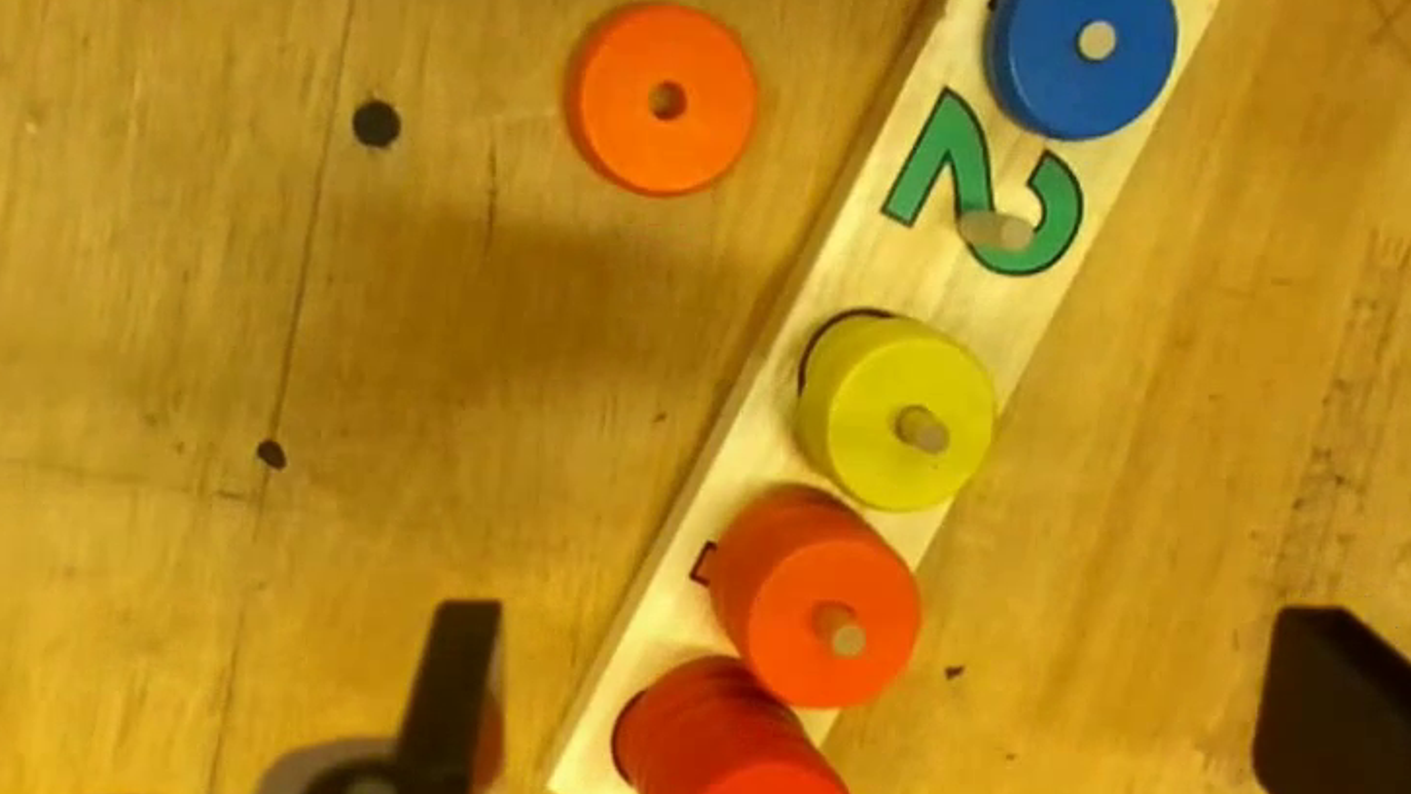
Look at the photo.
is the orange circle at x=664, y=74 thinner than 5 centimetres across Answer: yes
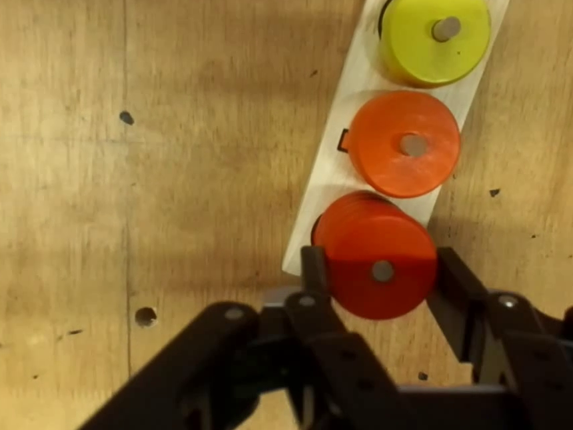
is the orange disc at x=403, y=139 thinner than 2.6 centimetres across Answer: no
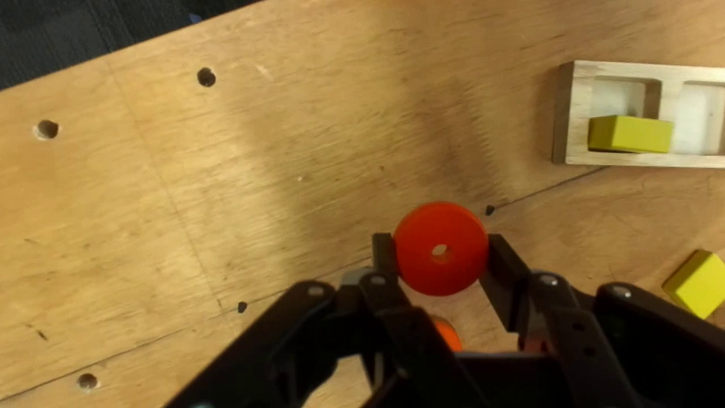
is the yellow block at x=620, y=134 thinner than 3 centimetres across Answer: yes
